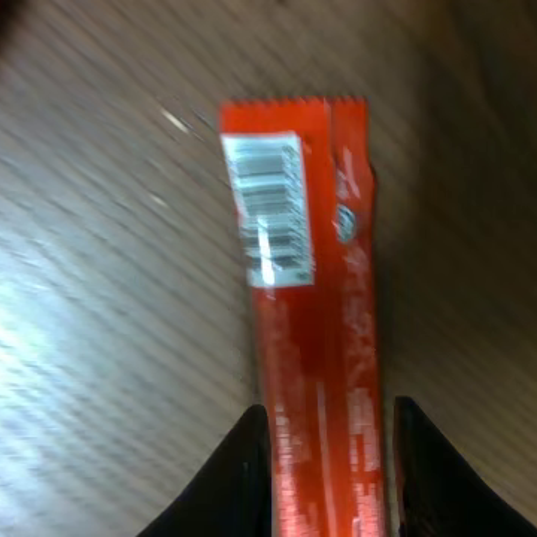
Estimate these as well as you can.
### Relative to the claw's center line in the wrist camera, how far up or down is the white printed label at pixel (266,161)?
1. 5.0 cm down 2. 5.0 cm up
2.

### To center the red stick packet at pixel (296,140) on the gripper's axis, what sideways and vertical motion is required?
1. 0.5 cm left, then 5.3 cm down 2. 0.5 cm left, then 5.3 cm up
2.

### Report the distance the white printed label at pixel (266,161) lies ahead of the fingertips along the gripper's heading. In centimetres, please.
2.6 cm

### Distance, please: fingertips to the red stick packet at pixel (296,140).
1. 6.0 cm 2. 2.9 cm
1.

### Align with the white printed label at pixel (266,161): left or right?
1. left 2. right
1.

